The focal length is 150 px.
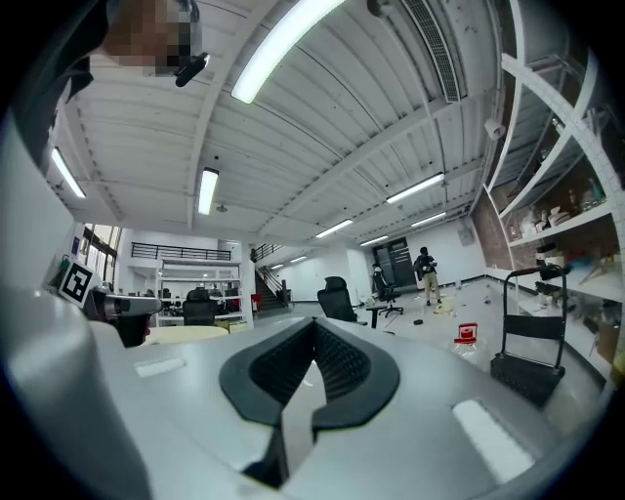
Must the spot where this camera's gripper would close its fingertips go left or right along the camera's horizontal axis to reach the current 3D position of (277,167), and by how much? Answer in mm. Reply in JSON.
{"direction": "left", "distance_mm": 613}

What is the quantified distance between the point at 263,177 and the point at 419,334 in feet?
11.81

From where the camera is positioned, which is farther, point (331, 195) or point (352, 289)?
point (352, 289)

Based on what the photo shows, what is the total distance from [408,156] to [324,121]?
1.61 m

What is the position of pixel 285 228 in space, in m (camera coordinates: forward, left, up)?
(4.305, 0.947, 0.518)

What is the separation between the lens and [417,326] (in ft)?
7.03

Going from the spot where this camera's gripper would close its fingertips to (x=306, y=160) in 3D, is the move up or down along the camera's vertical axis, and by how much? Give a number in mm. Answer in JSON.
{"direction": "up", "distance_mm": 1352}

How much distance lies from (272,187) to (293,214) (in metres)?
1.12

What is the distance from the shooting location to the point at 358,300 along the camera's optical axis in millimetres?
4937

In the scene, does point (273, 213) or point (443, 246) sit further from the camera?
point (443, 246)

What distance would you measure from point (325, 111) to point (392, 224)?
4.72 meters

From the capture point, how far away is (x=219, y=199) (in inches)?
100.02

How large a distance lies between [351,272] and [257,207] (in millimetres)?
3568

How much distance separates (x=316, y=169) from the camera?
7.491ft

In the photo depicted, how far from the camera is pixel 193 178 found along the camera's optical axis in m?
1.65

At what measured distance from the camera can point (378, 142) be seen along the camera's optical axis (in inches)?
65.63

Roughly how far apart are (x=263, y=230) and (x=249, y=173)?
6.886 ft

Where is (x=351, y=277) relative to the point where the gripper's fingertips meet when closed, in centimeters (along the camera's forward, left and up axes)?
(478.3, -115.4, -105.6)

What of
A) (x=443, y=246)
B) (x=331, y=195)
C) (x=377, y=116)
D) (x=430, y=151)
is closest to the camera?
(x=377, y=116)

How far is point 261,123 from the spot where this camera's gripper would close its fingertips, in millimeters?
2051

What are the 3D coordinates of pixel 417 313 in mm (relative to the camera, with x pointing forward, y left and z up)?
(2782, -2262, -1555)

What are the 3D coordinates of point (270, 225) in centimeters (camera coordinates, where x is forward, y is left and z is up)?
(372.6, 124.0, 53.2)

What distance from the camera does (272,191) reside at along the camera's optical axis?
8.762 feet

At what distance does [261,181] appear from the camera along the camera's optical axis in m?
2.33

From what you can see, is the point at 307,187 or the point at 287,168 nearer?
the point at 287,168

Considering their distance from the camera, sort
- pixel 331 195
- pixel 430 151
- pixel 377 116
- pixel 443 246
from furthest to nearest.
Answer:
pixel 443 246 → pixel 331 195 → pixel 430 151 → pixel 377 116

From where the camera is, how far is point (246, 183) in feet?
7.53
